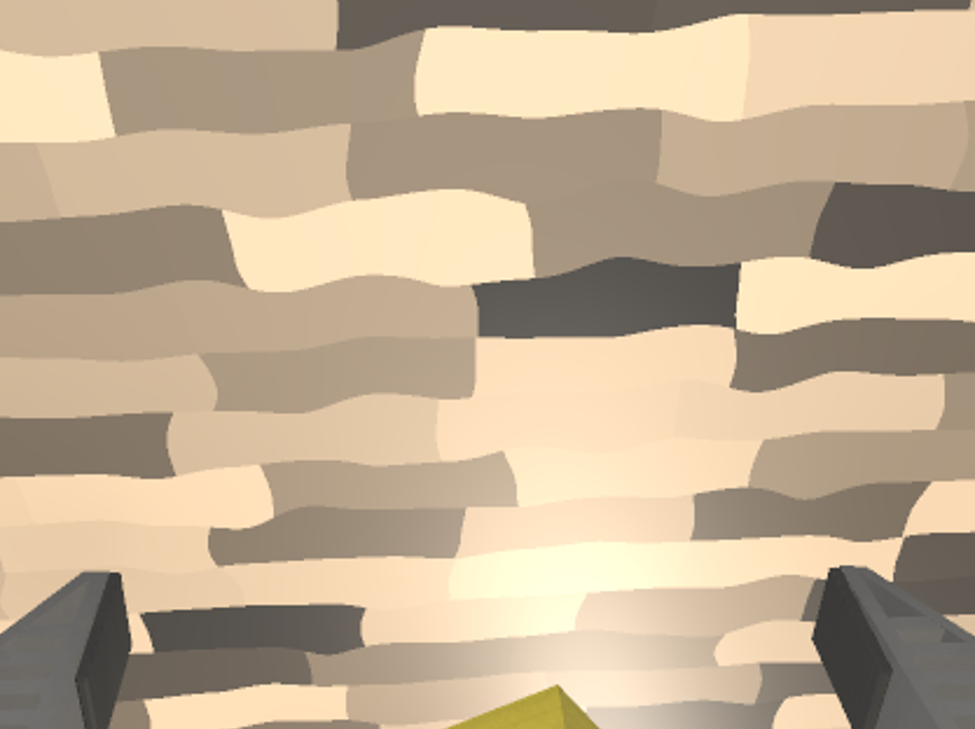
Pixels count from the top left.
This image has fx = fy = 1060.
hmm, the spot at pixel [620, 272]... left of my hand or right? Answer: Right for the spot at pixel [620, 272].
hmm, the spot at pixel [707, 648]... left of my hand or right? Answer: Right for the spot at pixel [707, 648].
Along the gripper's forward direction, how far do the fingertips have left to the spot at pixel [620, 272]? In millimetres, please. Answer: 6 millimetres or so.
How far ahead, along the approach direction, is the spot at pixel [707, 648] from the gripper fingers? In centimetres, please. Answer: Something like 1.5 centimetres.
